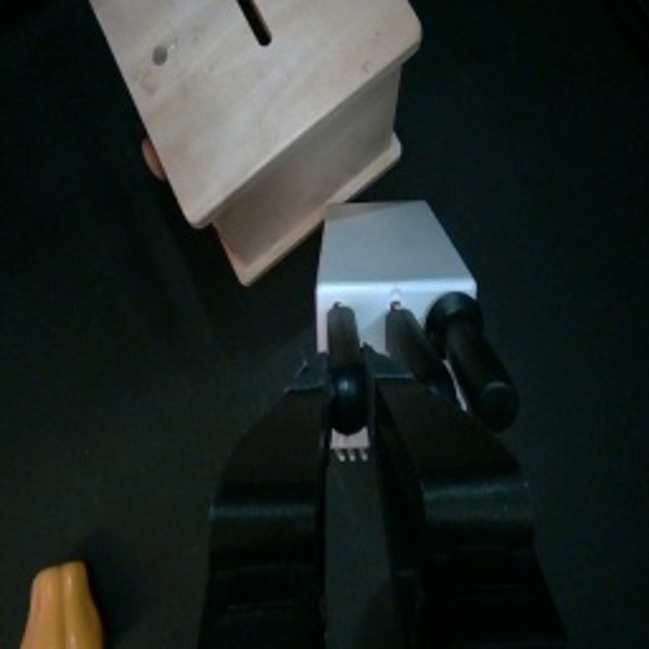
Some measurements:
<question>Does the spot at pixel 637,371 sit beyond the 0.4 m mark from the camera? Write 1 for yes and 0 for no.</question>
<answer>0</answer>
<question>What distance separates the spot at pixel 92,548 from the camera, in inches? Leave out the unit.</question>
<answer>12.0</answer>
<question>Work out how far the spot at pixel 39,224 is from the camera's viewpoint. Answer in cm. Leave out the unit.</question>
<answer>35.1</answer>
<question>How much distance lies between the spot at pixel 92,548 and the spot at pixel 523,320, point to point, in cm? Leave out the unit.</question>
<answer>35.7</answer>
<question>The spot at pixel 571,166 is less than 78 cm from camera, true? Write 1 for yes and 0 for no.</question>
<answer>1</answer>
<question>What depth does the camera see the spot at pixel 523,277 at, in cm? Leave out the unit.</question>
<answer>31.0</answer>
